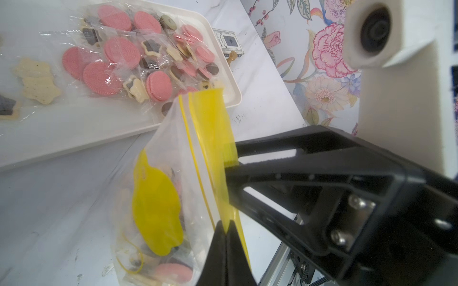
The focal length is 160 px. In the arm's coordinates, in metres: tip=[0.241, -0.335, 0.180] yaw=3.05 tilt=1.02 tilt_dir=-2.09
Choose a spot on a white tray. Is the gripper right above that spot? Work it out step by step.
White tray: pixel (62, 128)
Going straight down, the gripper lands at: (158, 222)
Error right in the image ≈ -0.126 m
Error up in the image ≈ 0.097 m
Image right, in the arm's axes = (cos(yaw), sin(yaw)) = (cos(3.05), sin(3.05)) = (-0.996, 0.091)
Image up, in the arm's axes = (-sin(yaw), cos(yaw)) = (-0.091, -0.996)
Move = error right · image right + error up · image up = -0.126 · (-0.996, 0.091) + 0.097 · (-0.091, -0.996) = (0.117, -0.108) m
Target = tip + move = (0.241, -0.335) + (0.117, -0.108) = (0.358, -0.443) m
Length of the move = √(0.117² + (-0.108)²) = 0.159 m
Lined up (within 0.02 m)? 0.159 ≥ 0.02, so no
